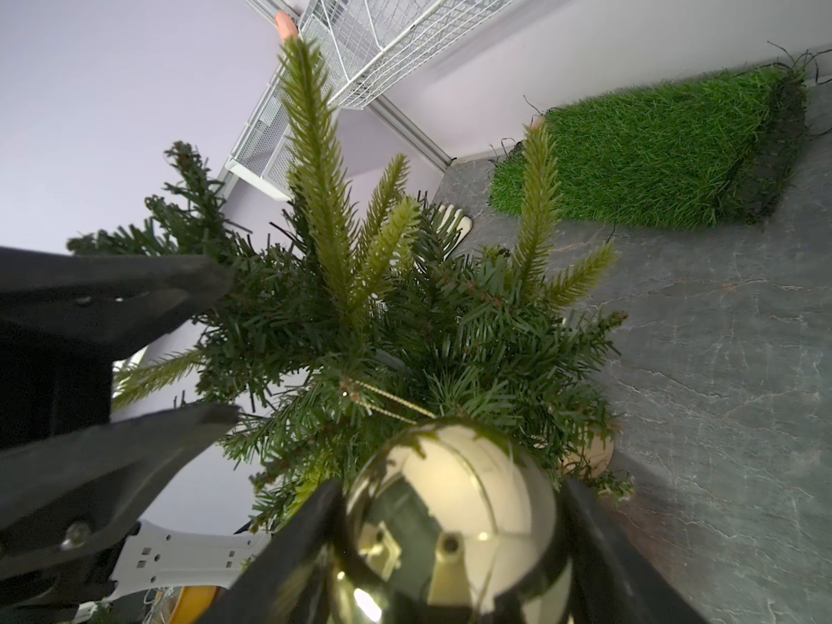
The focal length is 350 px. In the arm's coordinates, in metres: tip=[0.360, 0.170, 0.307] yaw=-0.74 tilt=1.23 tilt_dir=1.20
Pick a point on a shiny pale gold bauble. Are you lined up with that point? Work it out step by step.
Shiny pale gold bauble: at (453, 502)
Spot straight below the gripper: (449, 502)
Error right in the image ≈ 0.018 m
Error up in the image ≈ -0.003 m
Image right, in the arm's axes = (cos(yaw), sin(yaw)) = (cos(-0.74), sin(-0.74)) = (0.738, -0.674)
Image up, in the arm's axes = (-sin(yaw), cos(yaw)) = (0.674, 0.738)
Move = error right × image right + error up × image up = 0.018 × (0.738, -0.674) + (-0.003) × (0.674, 0.738) = (0.011, -0.014) m
Target = tip + move = (0.360, 0.170) + (0.011, -0.014) = (0.371, 0.156) m
Length of the move = √(0.011² + (-0.014)²) = 0.018 m
Lined up (within 0.02 m)? 0.018 < 0.02, so yes
